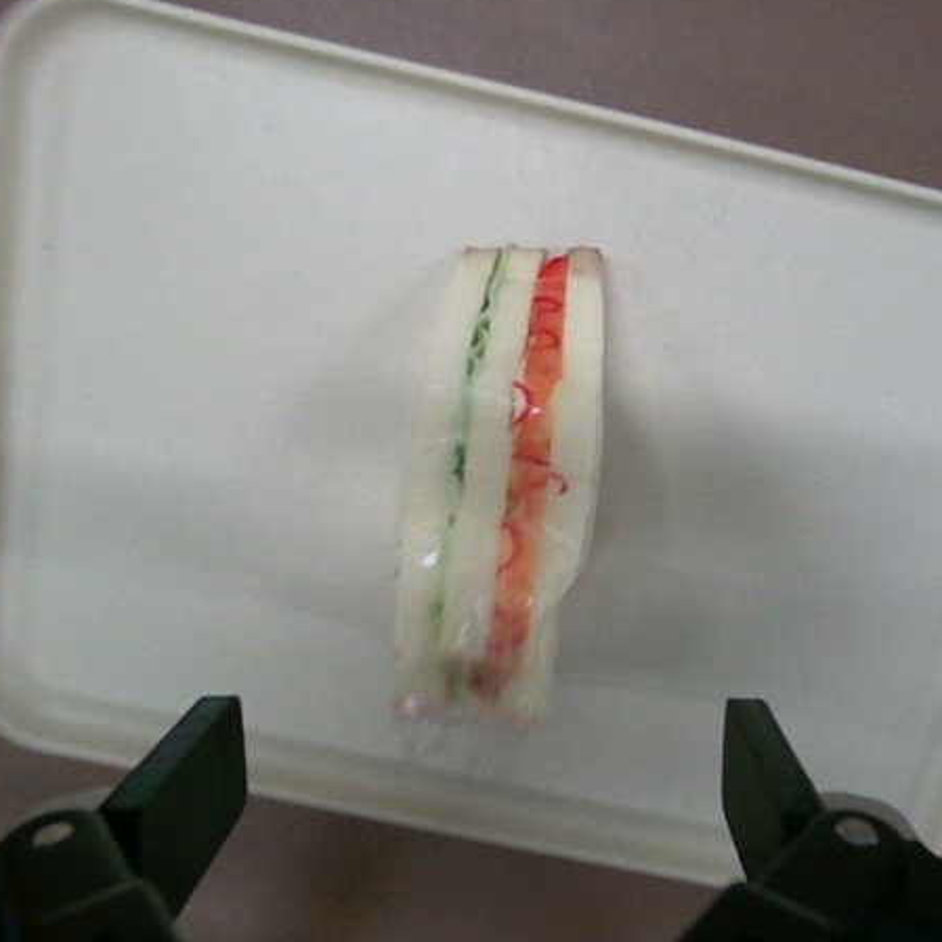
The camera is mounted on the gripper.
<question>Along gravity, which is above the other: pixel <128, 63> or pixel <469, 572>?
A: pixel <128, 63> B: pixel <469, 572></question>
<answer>B</answer>
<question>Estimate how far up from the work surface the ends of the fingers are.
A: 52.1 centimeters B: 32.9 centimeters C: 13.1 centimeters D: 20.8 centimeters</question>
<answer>C</answer>
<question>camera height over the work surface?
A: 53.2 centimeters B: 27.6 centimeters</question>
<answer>B</answer>
